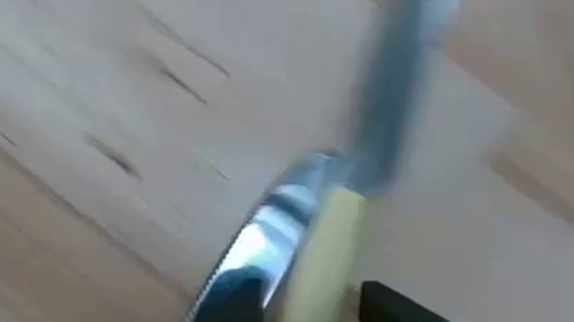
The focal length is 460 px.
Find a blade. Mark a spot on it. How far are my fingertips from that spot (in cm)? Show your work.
Where the fingertips would meet: pixel (317, 299), depth ≈ 10.9 cm
Blade: pixel (423, 4), depth ≈ 12.0 cm
Ahead = object depth - fingertip depth = 12.0 - 10.9 = 1.1 cm
Right of the fingertips ≈ 2.9 cm
Down from the fingertips ≈ -7.5 cm
Distance = sqrt(ahead^2 + right^2 + down^2) = sqrt(1.1^2 + 2.9^2 + (-7.5)^2) = 8.1 cm
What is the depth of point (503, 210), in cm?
11.4
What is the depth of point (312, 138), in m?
0.111
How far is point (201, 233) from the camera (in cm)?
10.5
